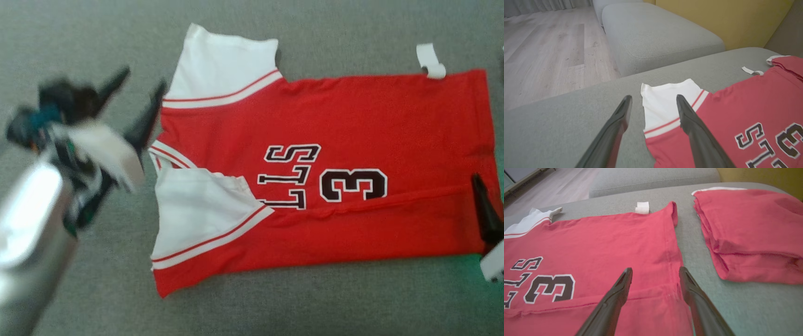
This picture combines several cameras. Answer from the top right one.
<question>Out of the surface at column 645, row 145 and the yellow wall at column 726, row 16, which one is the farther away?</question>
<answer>the yellow wall at column 726, row 16</answer>
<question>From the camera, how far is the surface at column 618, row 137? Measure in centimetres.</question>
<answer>7.2 centimetres</answer>
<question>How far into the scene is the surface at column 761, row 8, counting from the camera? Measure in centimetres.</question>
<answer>48.6 centimetres</answer>
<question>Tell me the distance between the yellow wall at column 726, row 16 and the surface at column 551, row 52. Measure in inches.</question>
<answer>59.8 inches</answer>
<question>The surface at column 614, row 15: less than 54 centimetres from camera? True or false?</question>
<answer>false</answer>
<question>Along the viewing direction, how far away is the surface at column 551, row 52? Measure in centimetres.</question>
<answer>110.6 centimetres</answer>
